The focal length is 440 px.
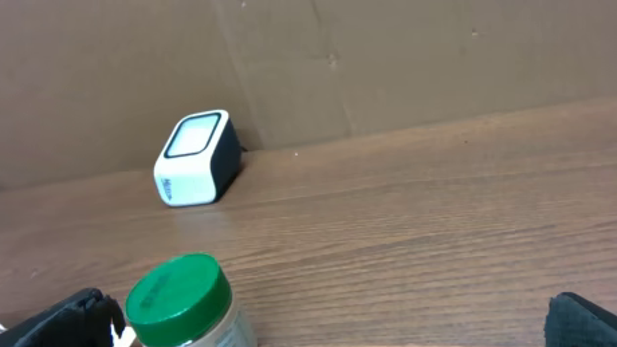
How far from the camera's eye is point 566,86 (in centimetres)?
53.8

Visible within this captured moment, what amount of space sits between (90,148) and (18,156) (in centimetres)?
18.5

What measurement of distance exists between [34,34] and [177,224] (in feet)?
1.449

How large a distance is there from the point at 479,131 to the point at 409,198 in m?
0.163

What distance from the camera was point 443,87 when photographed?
1.920 feet

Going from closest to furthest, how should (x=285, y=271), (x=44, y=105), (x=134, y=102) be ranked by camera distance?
(x=285, y=271)
(x=134, y=102)
(x=44, y=105)

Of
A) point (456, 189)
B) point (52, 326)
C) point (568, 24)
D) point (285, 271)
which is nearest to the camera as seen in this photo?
point (52, 326)

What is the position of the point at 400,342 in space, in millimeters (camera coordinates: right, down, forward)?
(66, 120, 311)

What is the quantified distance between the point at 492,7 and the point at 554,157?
204mm

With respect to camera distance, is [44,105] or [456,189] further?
[44,105]

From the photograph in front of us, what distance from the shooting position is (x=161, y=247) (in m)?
0.532

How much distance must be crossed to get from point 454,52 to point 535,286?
13.60 inches

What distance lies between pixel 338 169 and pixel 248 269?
19.3cm

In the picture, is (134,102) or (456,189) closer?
(456,189)

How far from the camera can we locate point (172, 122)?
0.746 metres

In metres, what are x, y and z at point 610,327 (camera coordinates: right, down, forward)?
(0.052, 0.026, 0.072)

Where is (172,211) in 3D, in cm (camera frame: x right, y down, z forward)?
(-18.4, 5.0, 60.9)

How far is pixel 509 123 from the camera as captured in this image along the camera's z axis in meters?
0.547

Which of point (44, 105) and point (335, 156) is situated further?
point (44, 105)

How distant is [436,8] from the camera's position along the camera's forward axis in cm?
53.6

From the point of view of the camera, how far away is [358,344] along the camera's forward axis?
32.0 centimetres

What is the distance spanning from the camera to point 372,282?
373 mm

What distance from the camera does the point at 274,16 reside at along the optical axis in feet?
1.974
